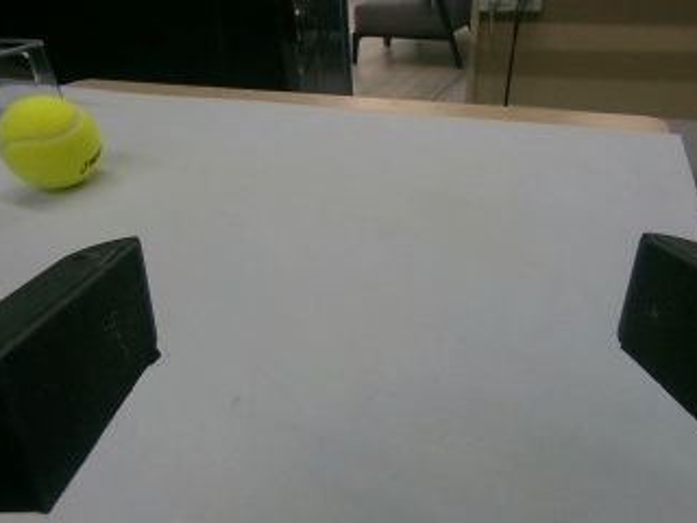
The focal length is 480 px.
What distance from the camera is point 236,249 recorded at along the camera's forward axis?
0.273 m

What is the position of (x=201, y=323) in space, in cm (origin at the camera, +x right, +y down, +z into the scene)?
(-6.9, 2.9, 22.3)

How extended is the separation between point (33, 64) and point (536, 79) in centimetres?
136.8

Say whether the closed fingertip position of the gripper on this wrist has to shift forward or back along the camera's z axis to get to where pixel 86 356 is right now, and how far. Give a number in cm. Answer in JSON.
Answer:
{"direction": "back", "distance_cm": 4.4}

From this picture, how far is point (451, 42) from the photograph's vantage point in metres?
2.947

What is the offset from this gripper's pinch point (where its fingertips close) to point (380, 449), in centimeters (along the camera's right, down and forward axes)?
(0.1, 5.8, 4.9)

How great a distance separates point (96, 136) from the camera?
35.4 centimetres

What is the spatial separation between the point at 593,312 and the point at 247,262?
0.174m

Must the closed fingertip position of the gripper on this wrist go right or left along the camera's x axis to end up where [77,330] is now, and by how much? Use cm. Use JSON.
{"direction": "left", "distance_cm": 4.8}

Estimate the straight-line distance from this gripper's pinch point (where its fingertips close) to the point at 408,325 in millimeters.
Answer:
101

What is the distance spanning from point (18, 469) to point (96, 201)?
1.061 feet

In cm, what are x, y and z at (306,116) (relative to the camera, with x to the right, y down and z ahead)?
(-4.1, -14.0, 45.8)

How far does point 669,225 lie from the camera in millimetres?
253

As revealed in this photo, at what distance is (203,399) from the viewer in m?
0.186

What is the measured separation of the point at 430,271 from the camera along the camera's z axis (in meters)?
0.240

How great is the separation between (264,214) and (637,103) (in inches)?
54.60

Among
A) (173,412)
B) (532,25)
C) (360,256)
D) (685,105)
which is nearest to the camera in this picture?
(173,412)

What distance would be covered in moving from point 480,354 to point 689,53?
4.609ft

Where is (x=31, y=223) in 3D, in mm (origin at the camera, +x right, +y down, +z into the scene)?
(-214, -26, 319)

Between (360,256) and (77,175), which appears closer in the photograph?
(360,256)

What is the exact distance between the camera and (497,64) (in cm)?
147.3

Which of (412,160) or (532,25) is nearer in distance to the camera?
(412,160)

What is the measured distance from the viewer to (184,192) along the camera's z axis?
34.1cm

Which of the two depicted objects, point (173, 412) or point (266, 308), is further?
point (266, 308)

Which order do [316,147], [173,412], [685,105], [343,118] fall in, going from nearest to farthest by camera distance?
1. [173,412]
2. [316,147]
3. [343,118]
4. [685,105]

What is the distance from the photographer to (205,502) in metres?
0.151

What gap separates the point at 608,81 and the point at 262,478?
4.956 ft
